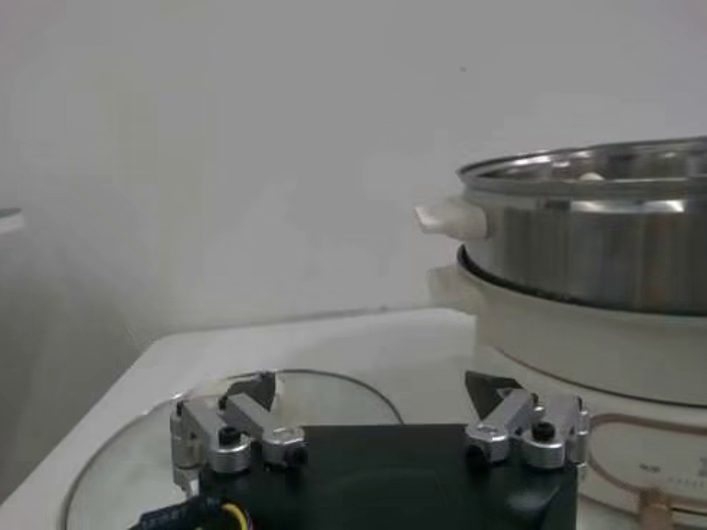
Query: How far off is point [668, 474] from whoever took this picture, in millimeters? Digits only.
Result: 278
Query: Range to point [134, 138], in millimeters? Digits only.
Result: 648
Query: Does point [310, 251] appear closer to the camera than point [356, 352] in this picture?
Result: No.
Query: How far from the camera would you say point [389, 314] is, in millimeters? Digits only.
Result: 706
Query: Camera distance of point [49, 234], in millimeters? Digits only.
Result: 683
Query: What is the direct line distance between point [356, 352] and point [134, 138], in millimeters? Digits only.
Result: 419
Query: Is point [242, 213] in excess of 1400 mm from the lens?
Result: No.
